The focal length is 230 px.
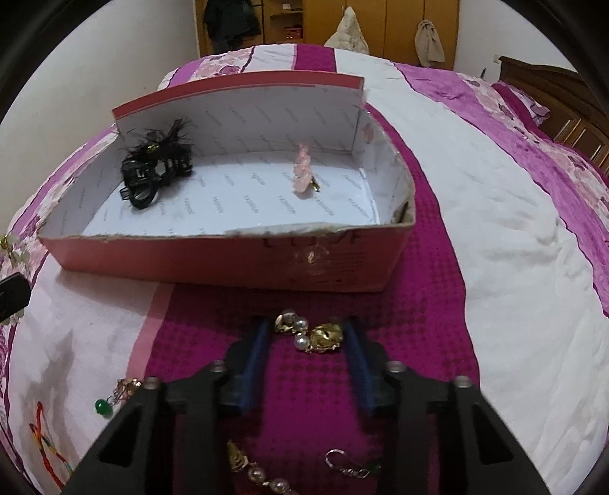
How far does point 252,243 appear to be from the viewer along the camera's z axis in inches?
3.54

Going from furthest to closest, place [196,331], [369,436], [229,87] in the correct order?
[229,87]
[196,331]
[369,436]

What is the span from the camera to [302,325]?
4.33 inches

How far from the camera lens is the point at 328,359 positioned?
101 millimetres

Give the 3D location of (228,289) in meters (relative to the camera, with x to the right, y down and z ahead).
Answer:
(-0.042, 0.014, 0.123)

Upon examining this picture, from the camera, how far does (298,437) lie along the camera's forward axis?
3.08 inches

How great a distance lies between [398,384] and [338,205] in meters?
0.128

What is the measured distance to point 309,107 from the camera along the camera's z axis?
0.178 m

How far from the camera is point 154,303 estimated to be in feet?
0.380

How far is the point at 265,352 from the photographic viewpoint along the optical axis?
9.8 cm

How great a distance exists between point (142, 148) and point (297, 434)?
0.814 ft

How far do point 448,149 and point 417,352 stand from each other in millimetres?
276

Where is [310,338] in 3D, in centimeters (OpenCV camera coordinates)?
(0.3, 3.5, 10.6)

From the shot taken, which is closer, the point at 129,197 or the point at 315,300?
the point at 315,300

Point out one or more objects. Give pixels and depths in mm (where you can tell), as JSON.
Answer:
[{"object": "box", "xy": [236, 259], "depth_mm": 100}, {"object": "green-stone earring", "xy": [114, 396]}, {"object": "hook earring", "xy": [348, 467]}]

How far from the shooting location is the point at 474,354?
0.094 m

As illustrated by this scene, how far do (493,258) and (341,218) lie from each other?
12.0cm

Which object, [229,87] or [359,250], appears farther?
[229,87]
